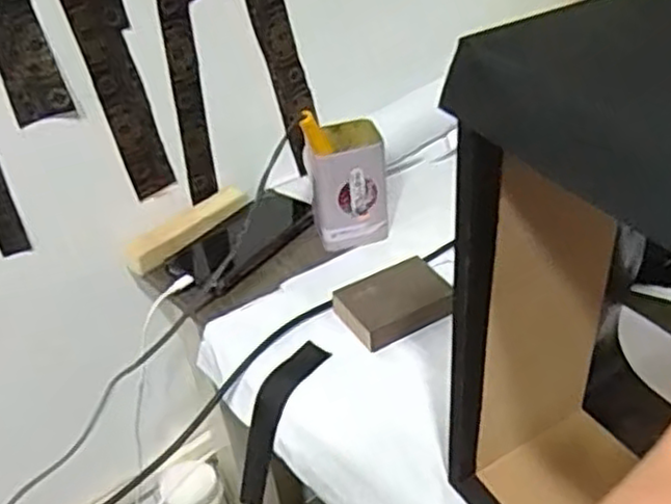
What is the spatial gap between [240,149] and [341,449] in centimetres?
37.7

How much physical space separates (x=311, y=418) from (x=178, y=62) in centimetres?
37.9

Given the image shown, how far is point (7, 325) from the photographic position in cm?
74.5

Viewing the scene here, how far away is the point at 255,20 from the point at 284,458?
44.3 centimetres

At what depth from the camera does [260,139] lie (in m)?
0.849

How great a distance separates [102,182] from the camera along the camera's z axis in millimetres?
740

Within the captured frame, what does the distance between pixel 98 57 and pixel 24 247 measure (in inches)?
7.58

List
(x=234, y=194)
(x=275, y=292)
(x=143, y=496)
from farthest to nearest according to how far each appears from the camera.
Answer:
(x=143, y=496), (x=234, y=194), (x=275, y=292)

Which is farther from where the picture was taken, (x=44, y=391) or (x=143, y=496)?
(x=143, y=496)

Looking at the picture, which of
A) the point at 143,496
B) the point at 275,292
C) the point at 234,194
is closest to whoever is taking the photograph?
the point at 275,292

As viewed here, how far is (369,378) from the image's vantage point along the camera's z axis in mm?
639

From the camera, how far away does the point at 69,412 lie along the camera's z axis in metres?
0.802

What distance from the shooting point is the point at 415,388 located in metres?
0.615

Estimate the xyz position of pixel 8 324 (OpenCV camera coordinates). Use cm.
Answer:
(-31.8, 7.2, 74.5)

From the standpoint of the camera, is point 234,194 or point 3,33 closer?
point 3,33

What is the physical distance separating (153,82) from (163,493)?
51.2 centimetres

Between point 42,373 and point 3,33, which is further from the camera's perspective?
point 42,373

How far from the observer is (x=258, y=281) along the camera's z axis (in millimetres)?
760

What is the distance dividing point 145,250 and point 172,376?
0.725 feet

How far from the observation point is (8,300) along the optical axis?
0.737 m

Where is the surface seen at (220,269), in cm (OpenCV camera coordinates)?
(-10.7, 1.7, 70.5)

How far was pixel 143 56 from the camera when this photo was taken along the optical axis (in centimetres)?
73.3

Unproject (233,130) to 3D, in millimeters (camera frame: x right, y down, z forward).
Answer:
(-110, -131, 828)
